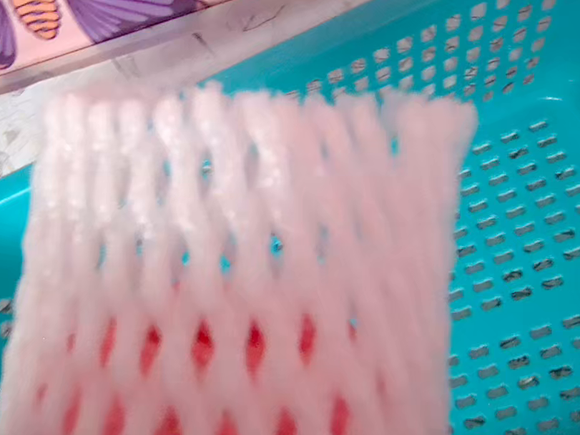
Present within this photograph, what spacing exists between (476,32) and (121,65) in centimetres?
23.8

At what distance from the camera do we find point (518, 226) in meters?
0.278

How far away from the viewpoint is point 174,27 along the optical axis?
1.140 feet

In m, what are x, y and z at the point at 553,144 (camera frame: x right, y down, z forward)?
(0.138, -0.039, 0.283)

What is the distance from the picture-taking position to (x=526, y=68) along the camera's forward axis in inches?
10.28

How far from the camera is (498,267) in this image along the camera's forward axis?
0.906 ft

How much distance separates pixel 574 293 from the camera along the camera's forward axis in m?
0.270

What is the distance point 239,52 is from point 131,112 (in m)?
0.278

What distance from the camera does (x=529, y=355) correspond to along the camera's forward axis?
0.879ft

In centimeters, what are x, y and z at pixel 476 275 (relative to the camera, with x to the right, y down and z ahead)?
(9.5, 2.6, 27.7)

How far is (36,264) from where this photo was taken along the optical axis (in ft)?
0.205

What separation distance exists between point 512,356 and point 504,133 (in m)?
0.109

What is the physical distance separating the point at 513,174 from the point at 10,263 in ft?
0.885

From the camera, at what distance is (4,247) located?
0.747ft

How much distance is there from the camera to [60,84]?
0.348 m

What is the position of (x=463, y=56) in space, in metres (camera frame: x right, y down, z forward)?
(0.079, -0.071, 0.236)
